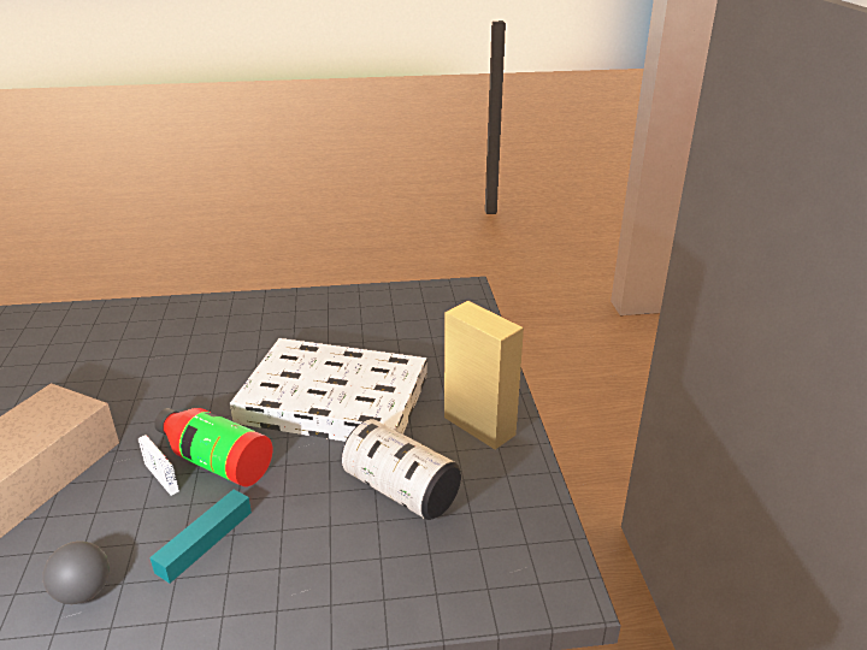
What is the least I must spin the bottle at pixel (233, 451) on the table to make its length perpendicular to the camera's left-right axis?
59°.
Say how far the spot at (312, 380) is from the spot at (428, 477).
25.6 cm.
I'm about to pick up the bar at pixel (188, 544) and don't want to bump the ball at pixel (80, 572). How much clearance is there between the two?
3.6 cm.
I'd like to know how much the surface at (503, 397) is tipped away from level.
90°.
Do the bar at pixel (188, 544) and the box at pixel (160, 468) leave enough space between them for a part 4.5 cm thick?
Yes.
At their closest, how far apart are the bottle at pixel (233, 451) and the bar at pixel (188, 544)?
1.1 cm.
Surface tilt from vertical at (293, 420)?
0°.
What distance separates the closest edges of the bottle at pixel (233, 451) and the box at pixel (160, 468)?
1.6 cm.
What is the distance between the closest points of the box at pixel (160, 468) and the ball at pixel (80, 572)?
10.8 cm.
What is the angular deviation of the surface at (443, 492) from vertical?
0°.
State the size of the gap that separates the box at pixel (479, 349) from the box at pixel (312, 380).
4.2 cm.
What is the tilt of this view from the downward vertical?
58°.
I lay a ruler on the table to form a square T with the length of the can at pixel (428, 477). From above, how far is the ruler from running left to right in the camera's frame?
51°.
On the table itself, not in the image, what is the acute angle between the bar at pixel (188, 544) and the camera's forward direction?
33°.
